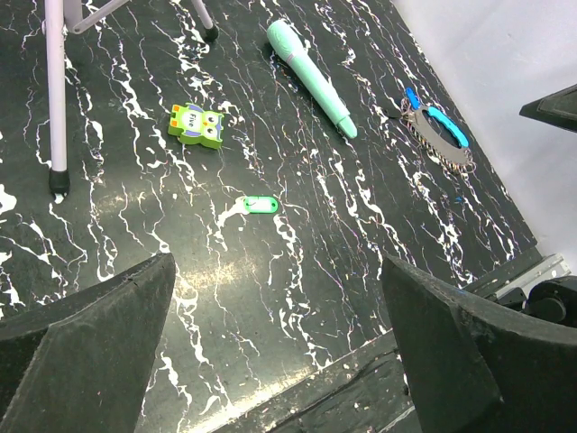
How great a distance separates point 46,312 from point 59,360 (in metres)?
0.017

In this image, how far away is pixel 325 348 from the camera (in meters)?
0.439

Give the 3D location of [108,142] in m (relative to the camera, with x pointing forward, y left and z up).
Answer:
(0.424, 0.209, 0.092)

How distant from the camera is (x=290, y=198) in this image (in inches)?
19.95

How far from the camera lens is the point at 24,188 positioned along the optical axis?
14.38 inches

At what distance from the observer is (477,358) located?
0.078m

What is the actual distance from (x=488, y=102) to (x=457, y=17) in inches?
8.24

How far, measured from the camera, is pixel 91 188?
0.394 metres

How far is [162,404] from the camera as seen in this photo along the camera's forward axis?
0.342 metres

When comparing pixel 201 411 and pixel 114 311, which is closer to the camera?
pixel 114 311

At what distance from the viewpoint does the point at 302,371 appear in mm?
415

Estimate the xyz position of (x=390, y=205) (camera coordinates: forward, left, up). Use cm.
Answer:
(59.0, -18.2, 2.4)

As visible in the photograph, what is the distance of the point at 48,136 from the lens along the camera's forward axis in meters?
0.396

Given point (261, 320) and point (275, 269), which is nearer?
point (261, 320)

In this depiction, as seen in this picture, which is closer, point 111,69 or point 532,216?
point 111,69

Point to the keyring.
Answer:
(439, 135)

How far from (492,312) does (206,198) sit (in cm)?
39.6

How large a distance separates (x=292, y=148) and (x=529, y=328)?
492mm
